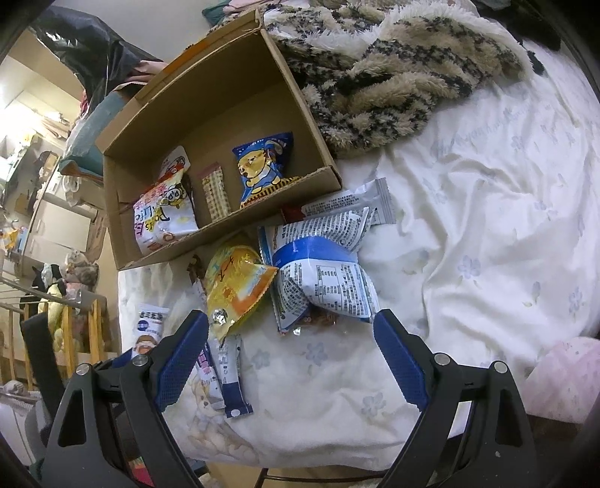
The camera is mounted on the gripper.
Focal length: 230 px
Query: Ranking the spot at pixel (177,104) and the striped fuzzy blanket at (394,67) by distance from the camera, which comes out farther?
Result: That would be the spot at pixel (177,104).
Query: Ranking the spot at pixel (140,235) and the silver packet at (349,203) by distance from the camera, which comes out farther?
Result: That would be the spot at pixel (140,235).
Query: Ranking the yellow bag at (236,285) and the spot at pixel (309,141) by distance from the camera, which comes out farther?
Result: That would be the spot at pixel (309,141).
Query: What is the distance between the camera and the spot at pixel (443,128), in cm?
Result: Approximately 18.5 cm.
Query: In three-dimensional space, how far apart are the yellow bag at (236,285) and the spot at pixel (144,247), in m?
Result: My estimate is 0.150 m.
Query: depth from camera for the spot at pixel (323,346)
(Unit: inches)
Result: Maybe 7.6 in.
